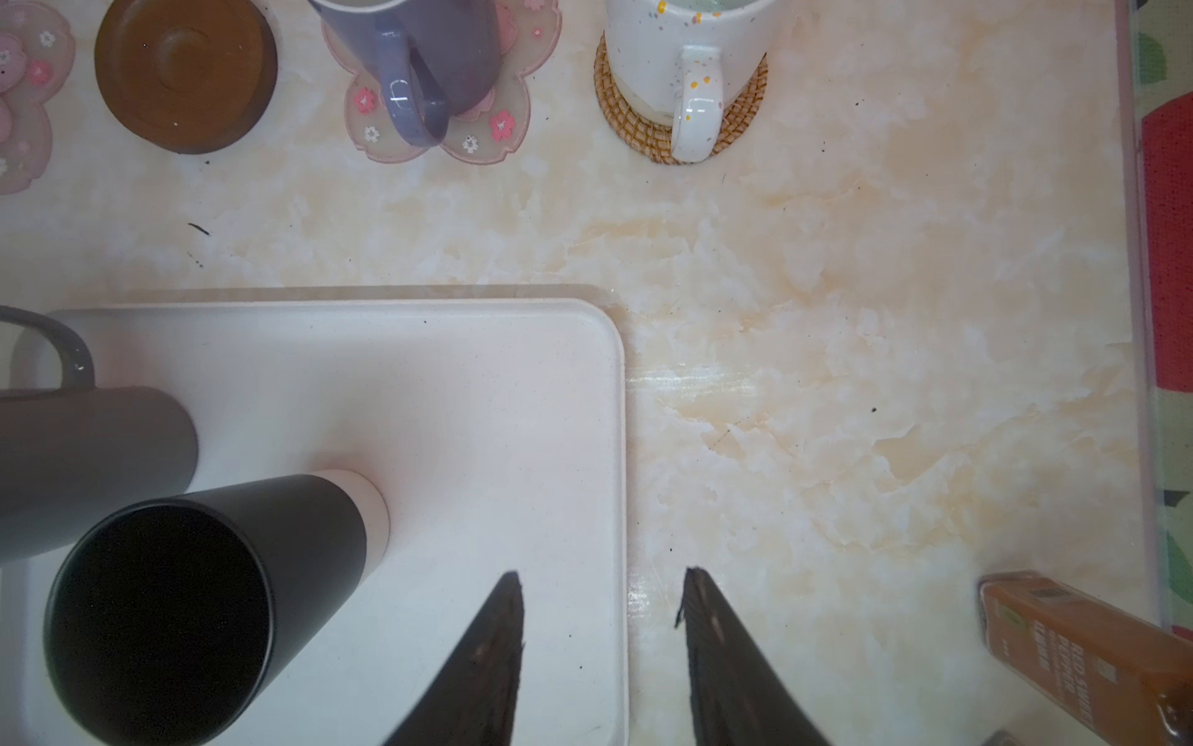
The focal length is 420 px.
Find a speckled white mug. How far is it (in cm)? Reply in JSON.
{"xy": [685, 55], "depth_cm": 17.9}
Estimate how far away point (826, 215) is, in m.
0.263
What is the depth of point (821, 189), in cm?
26.4
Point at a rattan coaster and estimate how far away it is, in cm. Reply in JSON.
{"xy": [644, 135], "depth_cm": 26.1}
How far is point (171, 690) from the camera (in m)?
0.171
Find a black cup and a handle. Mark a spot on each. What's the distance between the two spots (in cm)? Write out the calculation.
Black cup: at (155, 573), depth ≈ 18.2 cm
Handle: at (702, 94), depth ≈ 17.4 cm
Gap in the image plane ≈ 30.3 cm
Depth gap = 18.2 - 17.4 = 0.8 cm
Straight-line distance = √(gap in the image plane² + depth gap²) = √(30.3² + 0.8²) = 30.3 cm
